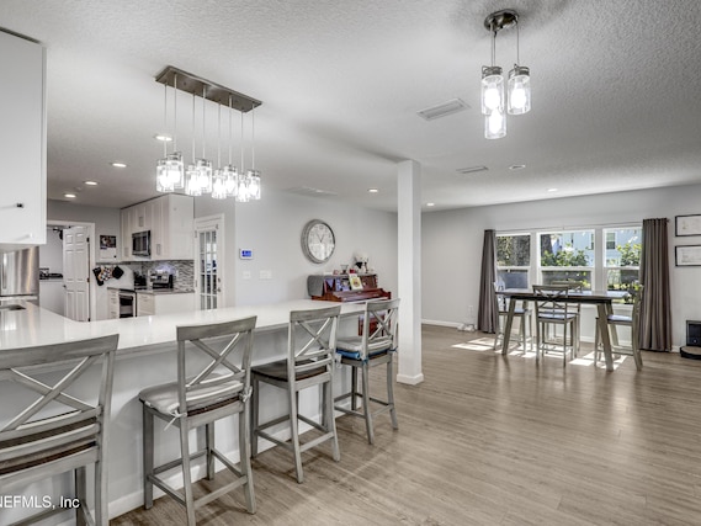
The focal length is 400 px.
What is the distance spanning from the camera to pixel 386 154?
13.1 feet

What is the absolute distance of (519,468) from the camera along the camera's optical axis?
2.56 m

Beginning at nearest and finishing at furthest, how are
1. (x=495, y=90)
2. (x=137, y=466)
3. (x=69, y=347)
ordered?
(x=69, y=347) < (x=495, y=90) < (x=137, y=466)

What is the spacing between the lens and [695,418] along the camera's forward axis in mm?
3424

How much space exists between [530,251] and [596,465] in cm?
510

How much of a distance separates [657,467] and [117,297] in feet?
24.1

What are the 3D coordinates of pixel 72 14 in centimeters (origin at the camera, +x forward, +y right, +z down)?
(168, -120, -107)

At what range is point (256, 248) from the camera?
567 centimetres

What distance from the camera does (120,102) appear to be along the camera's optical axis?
8.54ft

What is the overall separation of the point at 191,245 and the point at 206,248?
1.01ft

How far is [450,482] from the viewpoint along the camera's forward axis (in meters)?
2.40

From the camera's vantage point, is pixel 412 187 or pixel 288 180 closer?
pixel 412 187

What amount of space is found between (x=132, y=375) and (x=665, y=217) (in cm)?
695

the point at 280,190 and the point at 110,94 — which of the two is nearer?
the point at 110,94

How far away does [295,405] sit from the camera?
2346mm

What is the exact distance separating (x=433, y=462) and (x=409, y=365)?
1.66m

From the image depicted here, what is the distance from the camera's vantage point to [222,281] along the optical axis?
561 cm

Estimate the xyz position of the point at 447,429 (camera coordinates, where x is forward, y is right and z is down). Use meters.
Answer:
(3.16, 0.76, 1.30)

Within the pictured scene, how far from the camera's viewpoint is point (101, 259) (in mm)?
6980

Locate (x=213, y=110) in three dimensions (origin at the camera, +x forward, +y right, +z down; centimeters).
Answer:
(280, -97, -108)

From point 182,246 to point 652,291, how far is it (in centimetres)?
693

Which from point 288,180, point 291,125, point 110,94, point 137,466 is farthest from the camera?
point 288,180

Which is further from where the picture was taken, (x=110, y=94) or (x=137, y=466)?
(x=110, y=94)
